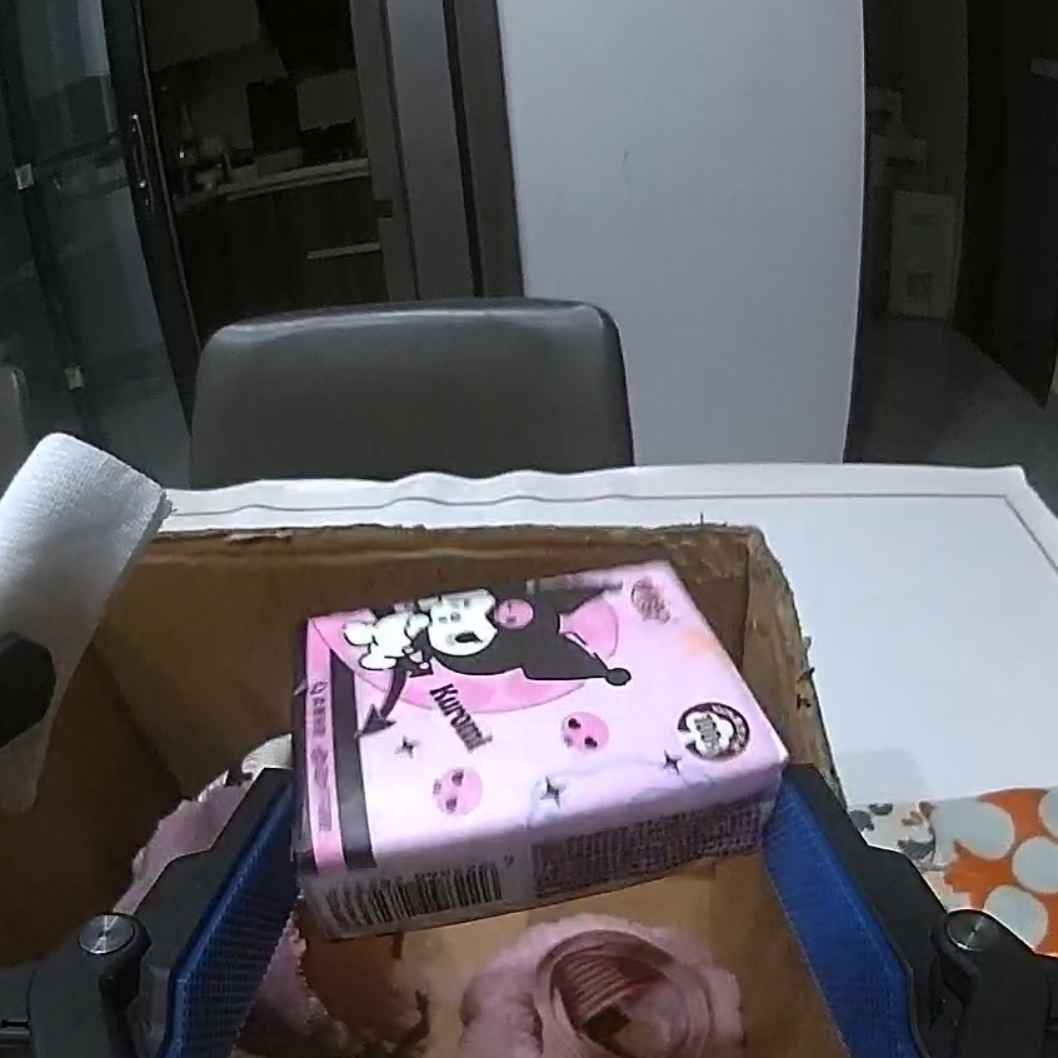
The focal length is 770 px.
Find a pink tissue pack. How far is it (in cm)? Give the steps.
Pixel: (555, 738)
Opposite edges: (298, 784), (757, 705)
Size in pixels = √((757 − 298)² + (784 − 705)²) = 466 px
Actual size ≈ 6.7 cm
Depth = focal length × actual size ÷ size in pixels = 770 × 6.7 ÷ 466 = 11.1 cm
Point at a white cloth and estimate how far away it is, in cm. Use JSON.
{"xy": [75, 518], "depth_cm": 13.5}
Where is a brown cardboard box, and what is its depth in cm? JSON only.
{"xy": [186, 677], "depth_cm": 24.9}
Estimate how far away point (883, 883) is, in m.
0.08
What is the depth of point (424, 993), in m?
0.24
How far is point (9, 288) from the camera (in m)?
1.43
